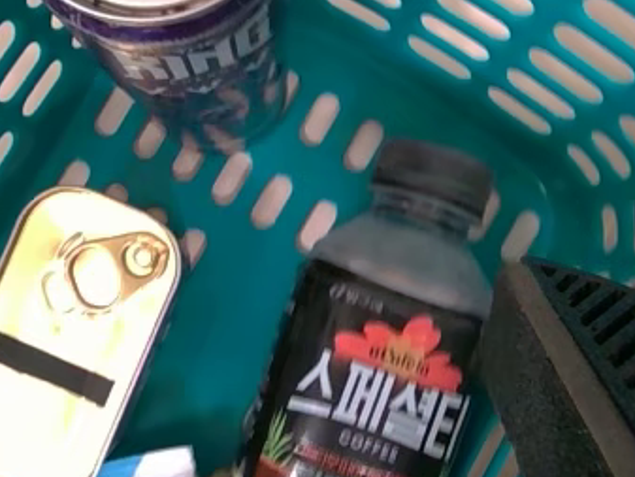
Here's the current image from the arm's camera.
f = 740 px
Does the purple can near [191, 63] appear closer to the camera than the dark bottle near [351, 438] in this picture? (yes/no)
Yes.
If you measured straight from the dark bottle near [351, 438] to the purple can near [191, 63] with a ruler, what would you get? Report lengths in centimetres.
12.2
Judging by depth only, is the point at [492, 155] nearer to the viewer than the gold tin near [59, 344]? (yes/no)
No.
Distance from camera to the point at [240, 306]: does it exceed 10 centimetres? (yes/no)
Yes.
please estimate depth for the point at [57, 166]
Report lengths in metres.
0.277
